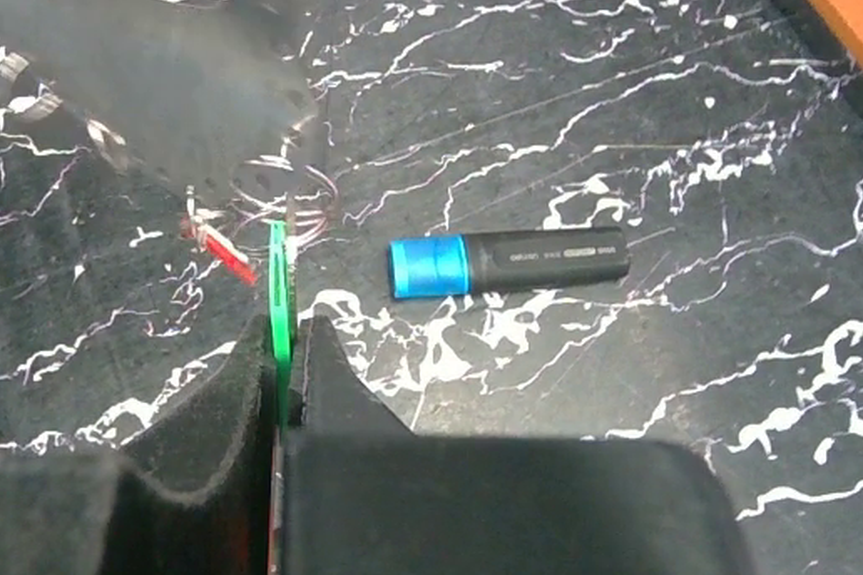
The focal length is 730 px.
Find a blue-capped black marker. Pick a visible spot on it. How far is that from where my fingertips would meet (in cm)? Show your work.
Where the fingertips would meet: at (290, 331), depth ≈ 14.9 cm
Blue-capped black marker: at (547, 258), depth ≈ 31.8 cm
Ahead = object depth - fingertip depth = 31.8 - 14.9 = 16.9 cm
Right of the fingertips ≈ 10.4 cm
Down from the fingertips ≈ -1.2 cm
Total distance = √(ahead² + right² + down²) = √(16.9² + 10.4² + (-1.2)²) = 19.9 cm
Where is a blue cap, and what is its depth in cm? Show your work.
Position in the image: (428, 258)
Edge pixels: (392, 271), (466, 264)
Apparent size = √((466 - 392)² + (271 - 264)²) = 74 px
Actual size ≈ 3.2 cm
Depth = focal length × actual size / apparent size = 730 × 3.2 / 74 = 31.6 cm
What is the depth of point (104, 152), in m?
0.359
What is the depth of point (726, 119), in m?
0.349
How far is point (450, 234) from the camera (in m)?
0.325
